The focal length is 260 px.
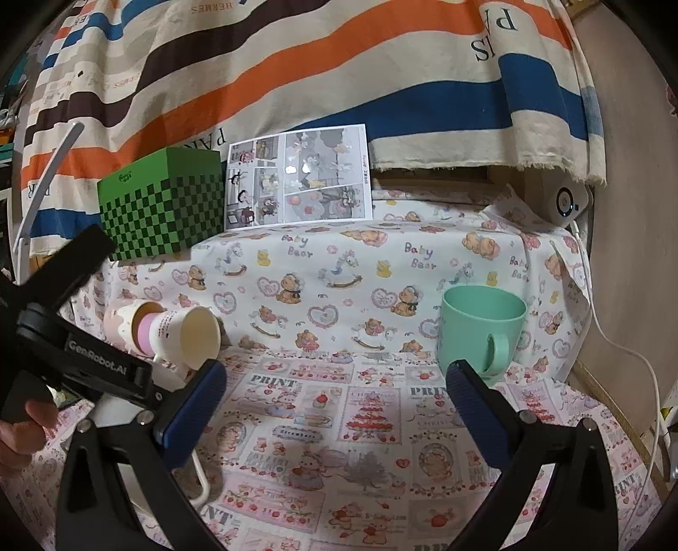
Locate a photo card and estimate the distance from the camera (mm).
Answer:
[298,178], 357 mm

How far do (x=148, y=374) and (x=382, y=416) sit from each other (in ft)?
0.629

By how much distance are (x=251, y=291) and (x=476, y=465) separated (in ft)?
0.971

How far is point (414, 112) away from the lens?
0.864 ft

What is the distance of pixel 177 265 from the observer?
0.972ft

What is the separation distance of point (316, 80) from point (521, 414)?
1.474 ft

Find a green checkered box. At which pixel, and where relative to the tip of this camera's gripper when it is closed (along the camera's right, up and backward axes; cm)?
(163, 208), offset (-21.1, 13.0, -12.4)

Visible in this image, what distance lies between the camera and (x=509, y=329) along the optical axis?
0.187m

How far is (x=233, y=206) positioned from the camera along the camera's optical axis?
36.9cm

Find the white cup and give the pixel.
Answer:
(114,407)

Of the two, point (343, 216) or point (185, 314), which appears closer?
point (185, 314)

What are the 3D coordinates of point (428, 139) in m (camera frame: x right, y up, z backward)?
(0.113, 0.180, -0.270)

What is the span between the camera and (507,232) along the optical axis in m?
0.252

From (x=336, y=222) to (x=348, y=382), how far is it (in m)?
0.208

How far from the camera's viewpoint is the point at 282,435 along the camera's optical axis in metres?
0.195

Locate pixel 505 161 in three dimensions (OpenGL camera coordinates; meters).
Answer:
(0.200, 0.148, -0.236)

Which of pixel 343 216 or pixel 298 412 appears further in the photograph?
pixel 343 216

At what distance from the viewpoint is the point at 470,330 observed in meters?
0.205

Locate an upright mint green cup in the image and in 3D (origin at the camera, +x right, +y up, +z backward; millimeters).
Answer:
(481, 331), at (124, -39, -197)

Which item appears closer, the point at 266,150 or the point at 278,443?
the point at 278,443

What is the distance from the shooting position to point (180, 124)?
0.312m
